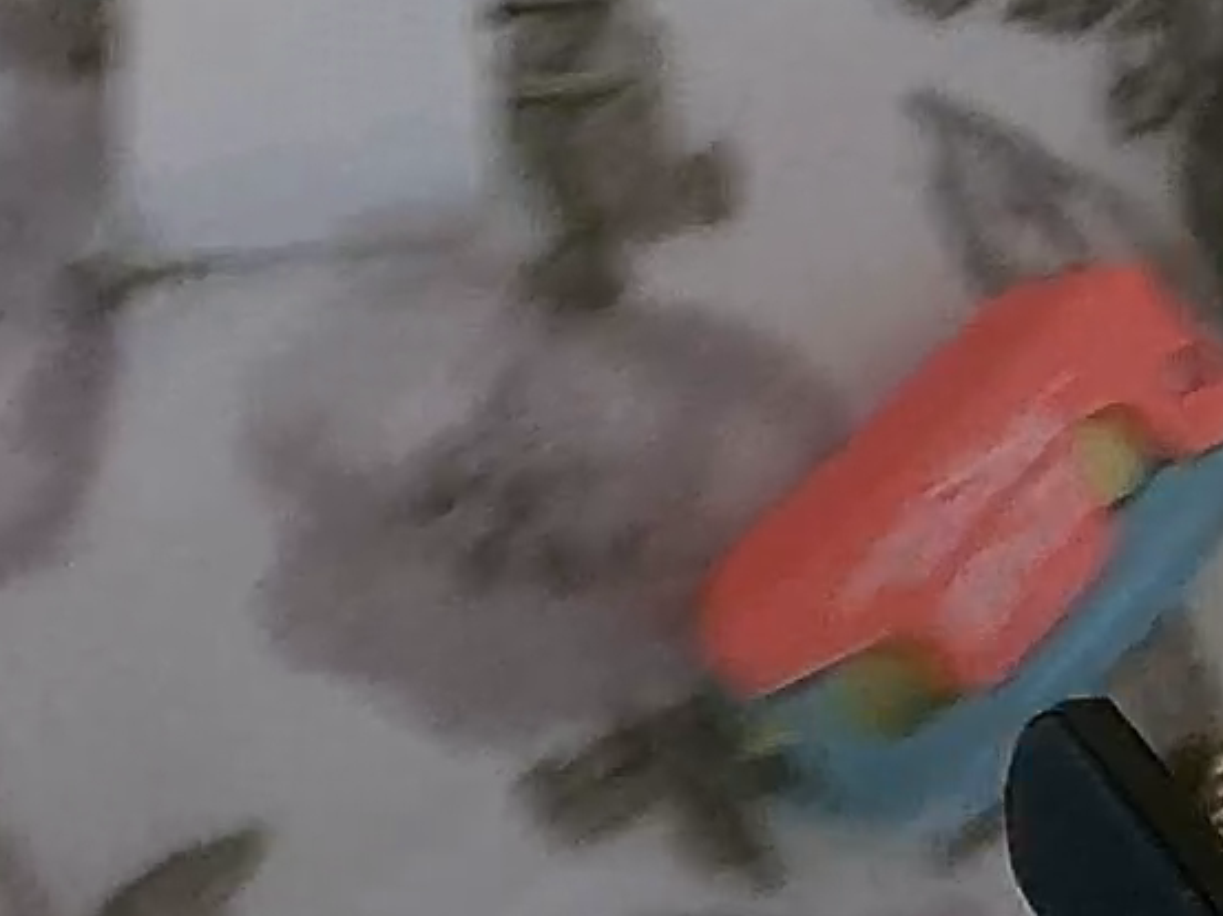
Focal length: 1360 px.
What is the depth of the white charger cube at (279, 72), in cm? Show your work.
Real span ~ 4.3 cm
Endpoints: (113, 82), (493, 61)
Apparent span = sqrt((493 - 113)**2 + (82 - 61)**2) = 381 px
Distance from the camera = focal length * real span / apparent span = 1360 * 4.3 / 381 = 15.3 cm
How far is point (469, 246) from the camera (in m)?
0.171
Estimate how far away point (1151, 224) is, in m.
0.168
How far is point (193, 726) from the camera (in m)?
0.155
